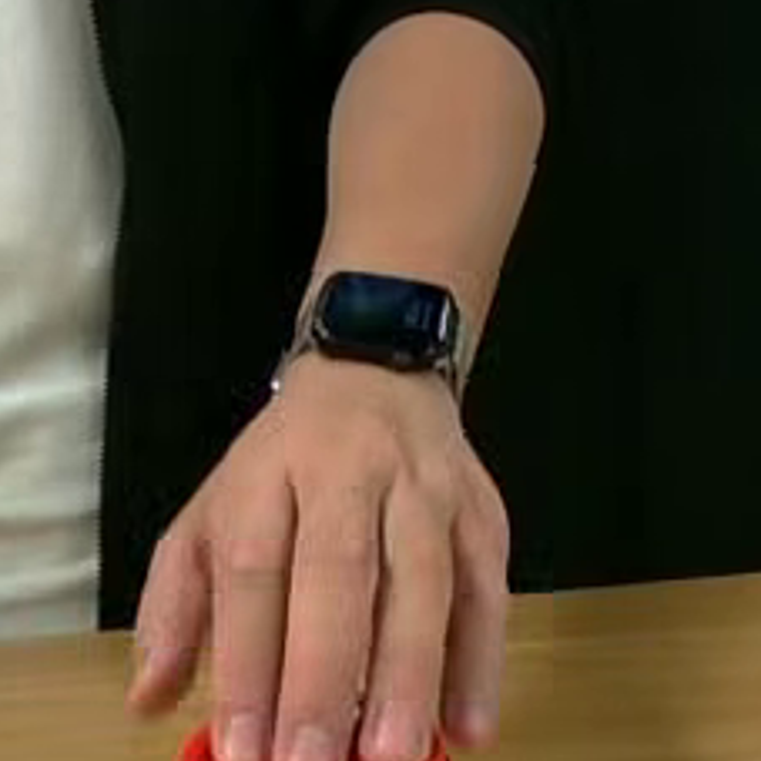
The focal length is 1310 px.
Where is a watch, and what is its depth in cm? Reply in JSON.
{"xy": [377, 320], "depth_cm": 37.7}
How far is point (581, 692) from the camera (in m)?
0.539
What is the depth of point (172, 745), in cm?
53.9
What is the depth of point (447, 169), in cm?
45.1
